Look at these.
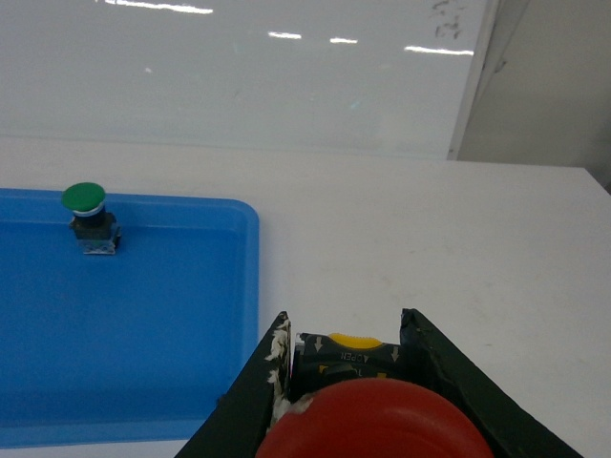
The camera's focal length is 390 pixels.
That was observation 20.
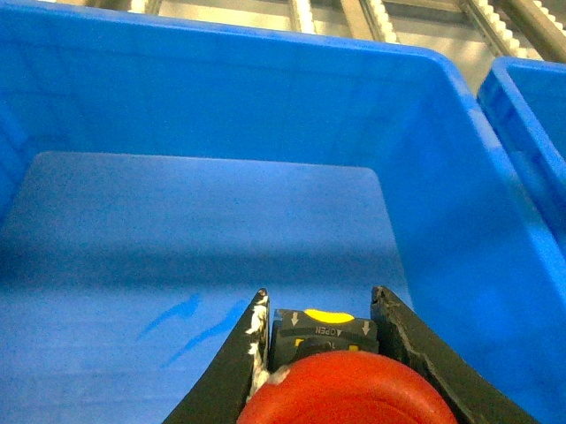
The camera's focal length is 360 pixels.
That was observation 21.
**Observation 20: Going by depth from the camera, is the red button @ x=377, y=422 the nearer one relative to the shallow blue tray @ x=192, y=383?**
yes

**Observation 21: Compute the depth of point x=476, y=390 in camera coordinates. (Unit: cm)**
around 6 cm

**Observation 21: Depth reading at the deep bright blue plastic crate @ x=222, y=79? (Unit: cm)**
around 32 cm

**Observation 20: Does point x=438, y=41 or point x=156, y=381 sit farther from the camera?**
point x=438, y=41

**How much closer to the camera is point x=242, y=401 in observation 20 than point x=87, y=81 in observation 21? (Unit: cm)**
24 cm

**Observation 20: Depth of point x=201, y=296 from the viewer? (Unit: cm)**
around 40 cm

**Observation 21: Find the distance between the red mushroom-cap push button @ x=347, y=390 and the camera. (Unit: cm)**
around 6 cm

